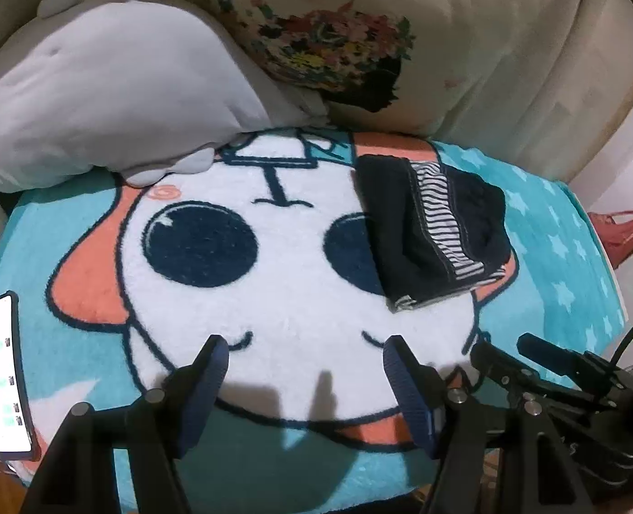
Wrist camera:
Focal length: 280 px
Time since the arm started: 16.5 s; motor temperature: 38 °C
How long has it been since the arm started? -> It has been 16.5 seconds since the arm started.
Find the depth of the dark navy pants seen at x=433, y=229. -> 0.229 m.
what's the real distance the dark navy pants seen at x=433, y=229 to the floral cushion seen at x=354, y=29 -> 0.191 m.
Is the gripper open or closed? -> Open
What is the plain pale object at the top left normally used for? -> Resting or cuddling against
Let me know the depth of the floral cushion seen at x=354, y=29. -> 0.178 m.
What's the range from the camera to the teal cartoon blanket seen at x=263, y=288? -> 0.206 m.
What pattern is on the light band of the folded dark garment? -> Black and white stripes
